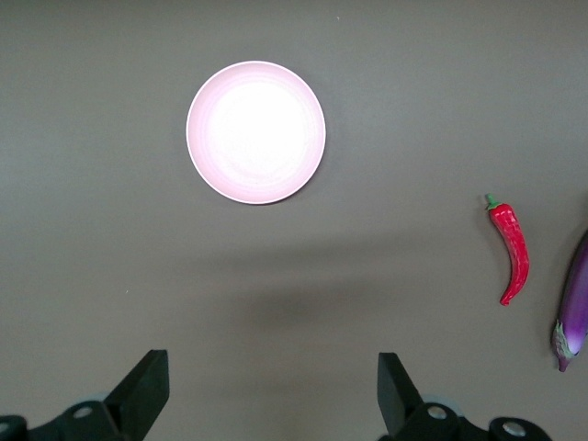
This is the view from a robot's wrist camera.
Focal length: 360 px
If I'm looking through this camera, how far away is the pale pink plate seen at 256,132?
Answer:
51.6 centimeters
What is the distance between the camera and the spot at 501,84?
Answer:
50.7 centimeters
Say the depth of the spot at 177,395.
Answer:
58.6 centimeters
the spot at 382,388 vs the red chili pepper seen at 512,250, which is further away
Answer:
The red chili pepper seen at 512,250
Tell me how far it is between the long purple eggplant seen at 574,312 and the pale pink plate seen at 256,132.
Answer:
54.4 centimeters
